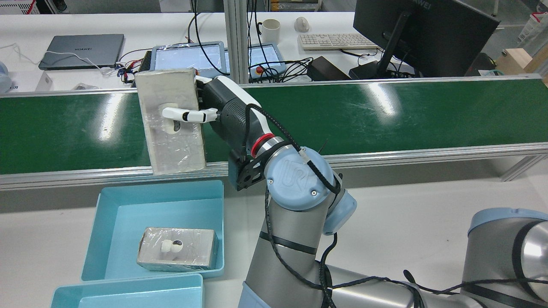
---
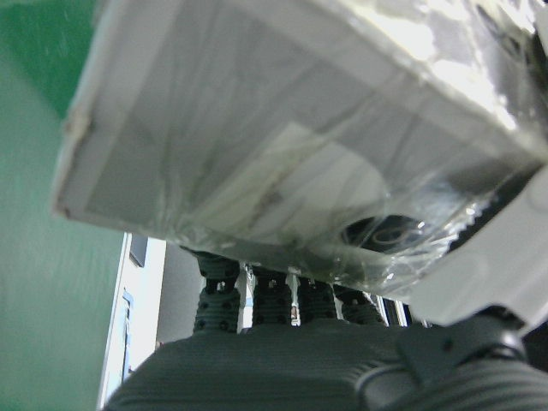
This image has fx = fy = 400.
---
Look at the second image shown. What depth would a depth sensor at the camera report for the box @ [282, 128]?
approximately 8.2 centimetres
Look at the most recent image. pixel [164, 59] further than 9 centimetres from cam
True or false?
false
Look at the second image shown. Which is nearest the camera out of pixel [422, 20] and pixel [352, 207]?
pixel [422, 20]
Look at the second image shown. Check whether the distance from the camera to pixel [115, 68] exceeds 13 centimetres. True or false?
false
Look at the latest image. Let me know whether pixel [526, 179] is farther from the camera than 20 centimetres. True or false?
false
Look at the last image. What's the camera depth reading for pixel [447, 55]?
approximately 8.0 centimetres
